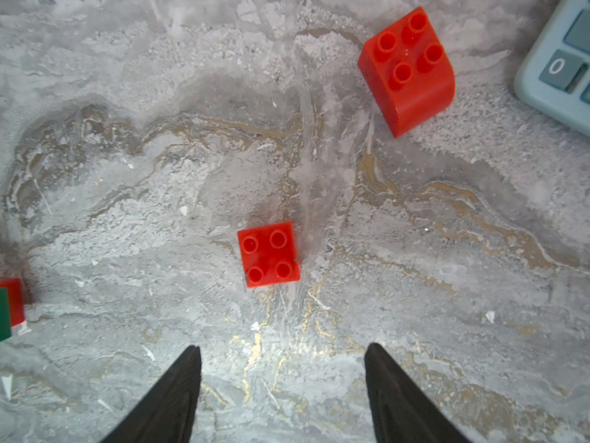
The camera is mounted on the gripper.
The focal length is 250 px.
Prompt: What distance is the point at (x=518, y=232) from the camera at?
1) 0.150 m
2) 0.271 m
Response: 1

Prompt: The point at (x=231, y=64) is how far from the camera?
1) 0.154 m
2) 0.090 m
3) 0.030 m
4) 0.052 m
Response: 1

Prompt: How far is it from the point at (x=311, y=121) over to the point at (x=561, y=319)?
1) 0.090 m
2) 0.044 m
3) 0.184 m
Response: 3

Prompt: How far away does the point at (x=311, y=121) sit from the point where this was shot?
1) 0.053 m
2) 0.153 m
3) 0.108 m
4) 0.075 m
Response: 2

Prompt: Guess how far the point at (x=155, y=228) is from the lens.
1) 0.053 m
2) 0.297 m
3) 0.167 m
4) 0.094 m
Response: 3

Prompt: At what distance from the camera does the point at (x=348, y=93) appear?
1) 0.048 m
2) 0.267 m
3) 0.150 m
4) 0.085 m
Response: 3

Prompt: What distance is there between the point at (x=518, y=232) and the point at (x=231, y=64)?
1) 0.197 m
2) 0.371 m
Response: 1

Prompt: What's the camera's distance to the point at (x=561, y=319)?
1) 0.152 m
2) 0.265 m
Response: 1

